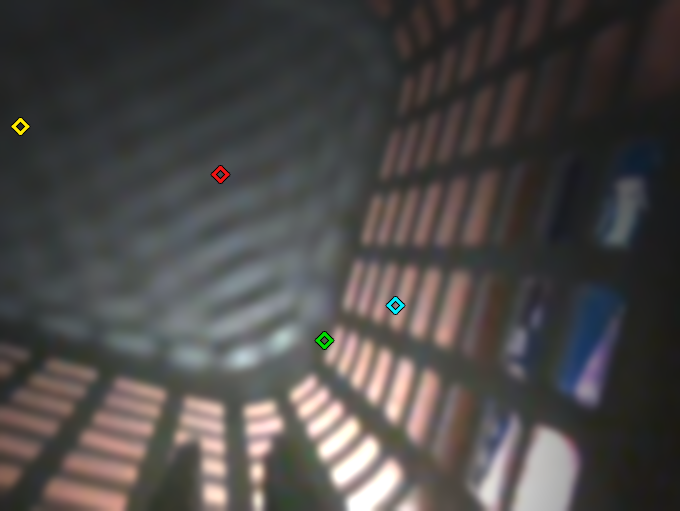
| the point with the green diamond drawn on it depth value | 13.4 in. |
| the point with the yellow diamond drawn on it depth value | 12.4 in. |
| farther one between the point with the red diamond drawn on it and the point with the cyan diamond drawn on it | The point with the red diamond drawn on it. |
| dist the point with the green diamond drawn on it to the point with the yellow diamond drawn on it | 7.9 in. |
